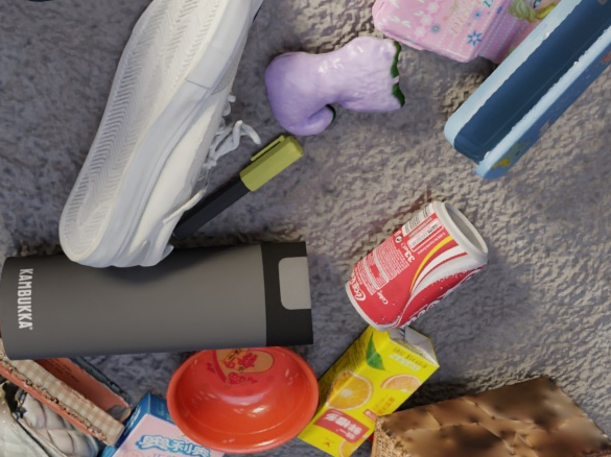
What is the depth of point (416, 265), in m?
0.733
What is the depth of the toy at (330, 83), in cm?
69.5
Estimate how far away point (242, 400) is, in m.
0.810
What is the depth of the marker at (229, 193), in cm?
74.8
